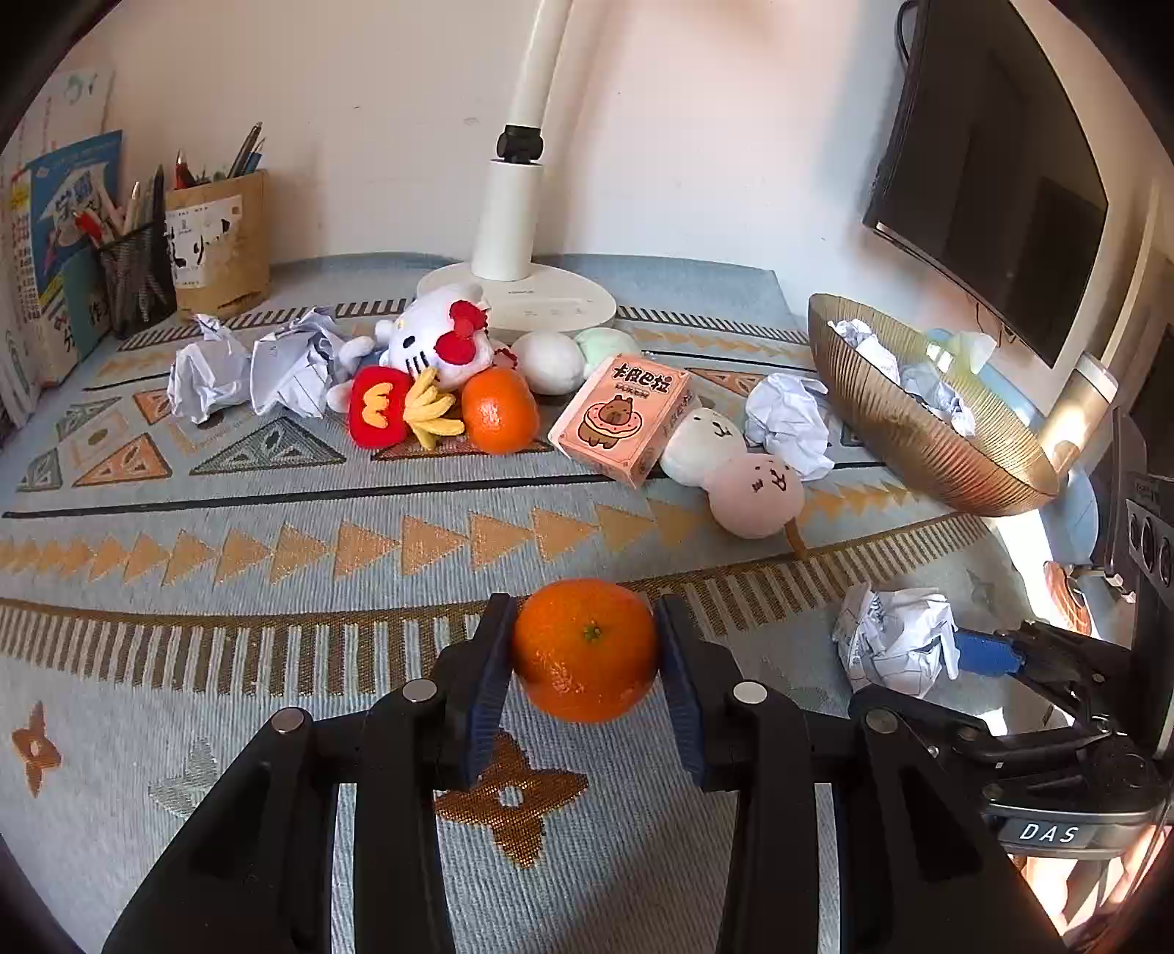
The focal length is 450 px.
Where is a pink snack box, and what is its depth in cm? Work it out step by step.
Pixel: (617, 425)
Edge pixels: (588, 466), (662, 365)
Apparent size = √((662 − 588)² + (466 − 365)²) = 125 px
True size ≈ 5.8 cm
Distance from the camera = focal length × true size ÷ apparent size = 450 × 5.8 ÷ 125 = 20.9 cm
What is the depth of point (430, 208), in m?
0.339
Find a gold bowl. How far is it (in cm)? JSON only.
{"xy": [931, 448], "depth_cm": 20.6}
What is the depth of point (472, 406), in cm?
18.6
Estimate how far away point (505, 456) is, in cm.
20.9
